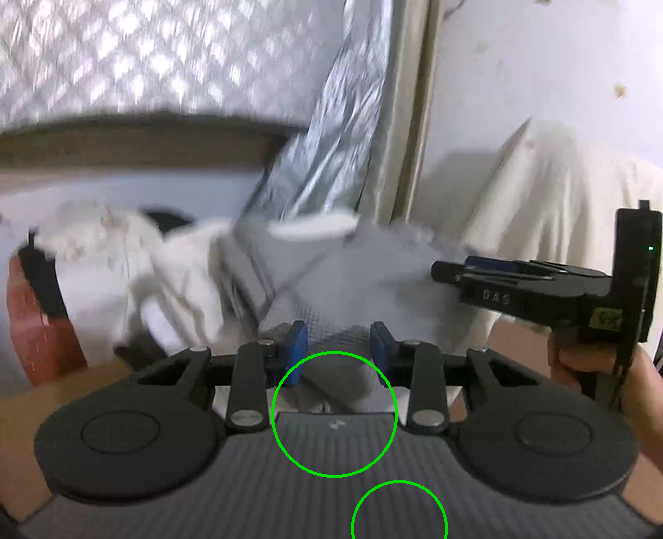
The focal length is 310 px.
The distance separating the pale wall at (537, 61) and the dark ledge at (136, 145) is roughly one hundred thirty-four centimetres.
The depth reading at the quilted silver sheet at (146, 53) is thirty-eight centimetres.
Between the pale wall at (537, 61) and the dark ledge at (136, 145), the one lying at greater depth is the pale wall.
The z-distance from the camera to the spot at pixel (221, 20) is forty-six centimetres.
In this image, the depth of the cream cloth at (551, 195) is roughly sixty-nine centimetres.
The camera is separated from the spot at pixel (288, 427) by six centimetres.
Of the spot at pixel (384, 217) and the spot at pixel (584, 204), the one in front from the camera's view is the spot at pixel (584, 204).
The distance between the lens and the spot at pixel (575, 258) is sixty-five centimetres.
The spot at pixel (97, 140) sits forty-four centimetres from the camera.
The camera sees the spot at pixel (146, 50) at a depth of thirty-eight centimetres.
